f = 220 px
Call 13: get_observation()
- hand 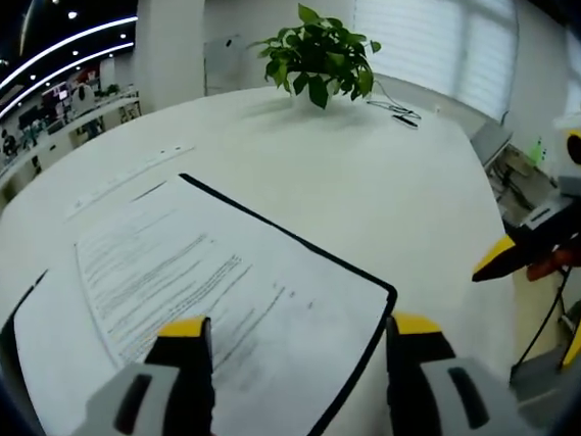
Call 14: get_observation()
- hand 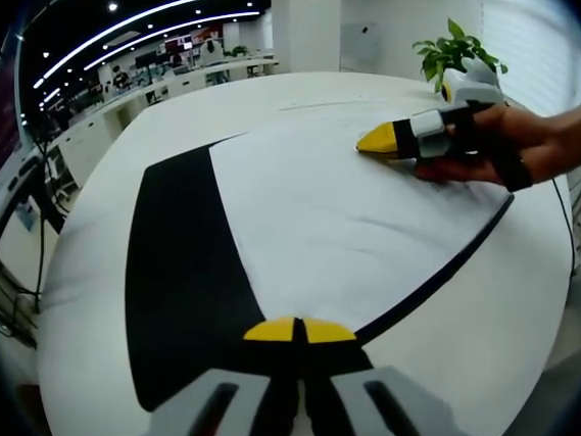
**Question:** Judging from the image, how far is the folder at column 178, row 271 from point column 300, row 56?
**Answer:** 289.4 centimeters

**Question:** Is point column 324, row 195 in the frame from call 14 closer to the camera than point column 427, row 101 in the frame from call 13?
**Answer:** Yes

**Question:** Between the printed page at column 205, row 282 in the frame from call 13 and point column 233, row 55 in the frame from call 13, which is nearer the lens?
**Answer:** The printed page at column 205, row 282 in the frame from call 13

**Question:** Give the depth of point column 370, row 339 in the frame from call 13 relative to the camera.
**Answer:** 12.3 centimeters

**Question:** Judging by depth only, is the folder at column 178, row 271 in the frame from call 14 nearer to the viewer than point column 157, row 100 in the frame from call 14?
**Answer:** Yes

